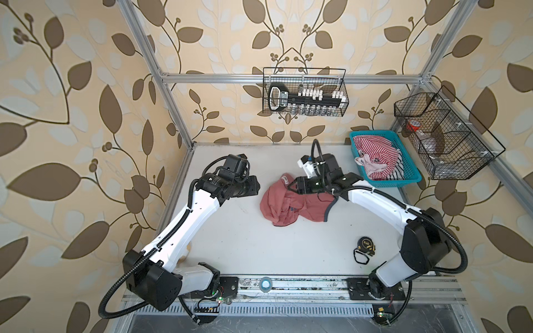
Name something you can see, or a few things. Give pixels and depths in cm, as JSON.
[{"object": "red capped plastic bottle", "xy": [433, 146], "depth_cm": 80.3}, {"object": "black socket set tool", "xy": [305, 101], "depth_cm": 85.5}, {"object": "black tape measure", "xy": [359, 250], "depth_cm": 83.5}, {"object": "round blue button", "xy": [265, 284], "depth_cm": 77.1}]
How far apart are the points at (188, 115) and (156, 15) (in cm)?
45.4
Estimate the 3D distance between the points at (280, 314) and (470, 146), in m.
0.864
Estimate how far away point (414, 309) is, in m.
0.713
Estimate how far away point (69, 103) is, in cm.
54.5
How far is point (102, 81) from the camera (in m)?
0.648
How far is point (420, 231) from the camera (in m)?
0.440
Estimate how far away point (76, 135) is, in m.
0.563
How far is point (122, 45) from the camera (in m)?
0.715
